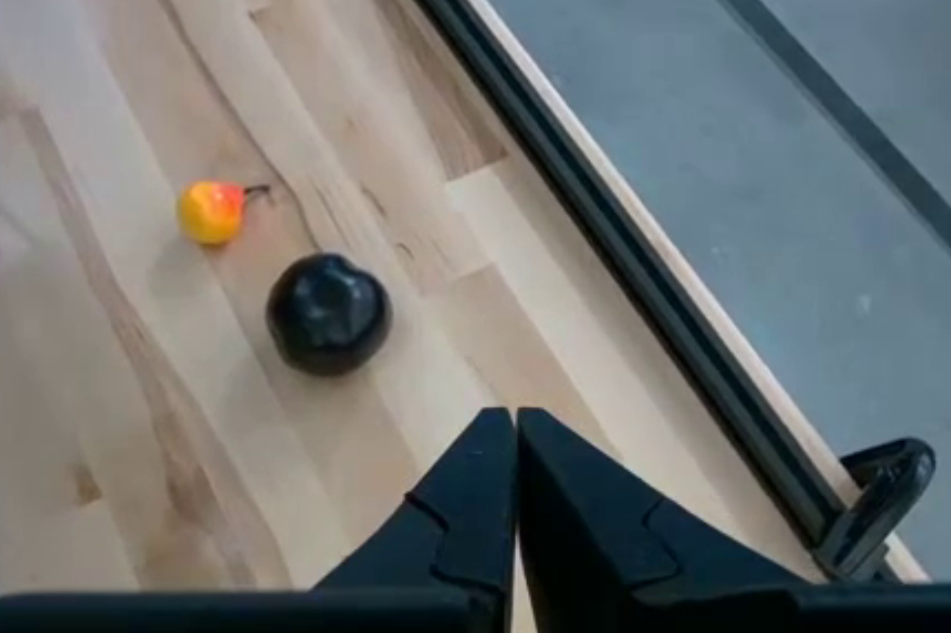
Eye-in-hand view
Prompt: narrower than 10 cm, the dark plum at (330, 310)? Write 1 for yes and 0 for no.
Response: 1

